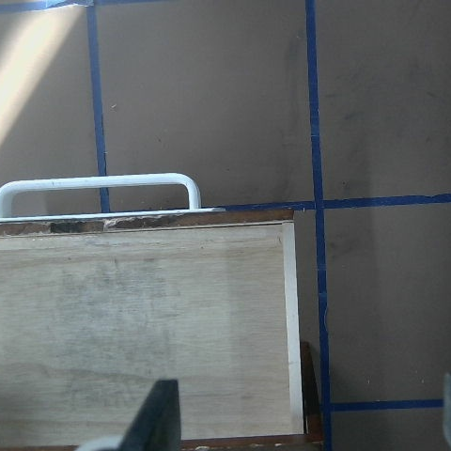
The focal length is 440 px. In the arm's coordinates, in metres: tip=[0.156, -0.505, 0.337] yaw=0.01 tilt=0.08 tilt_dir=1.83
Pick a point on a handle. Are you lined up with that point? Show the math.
Handle: at (4, 197)
Going straight down, the gripper lands at: (298, 296)
Error right in the picture ≈ -0.236 m
Error up in the picture ≈ 0.081 m
Picture right, in the arm's axes = (cos(yaw), sin(yaw)) = (cos(0.01), sin(0.01)) = (1.000, 0.010)
Picture up, in the arm's axes = (-sin(yaw), cos(yaw)) = (-0.010, 1.000)
Move = error right * picture right + error up * picture up = -0.236 * (1.000, 0.010) + 0.081 * (-0.010, 1.000) = (-0.237, 0.079) m
New position = tip + move = (0.156, -0.505) + (-0.237, 0.079) = (-0.081, -0.426) m
Length of the move = sqrt((-0.237)^2 + 0.079^2) = 0.250 m
Lined up (within 0.02 m)? 0.250 >= 0.02, so no
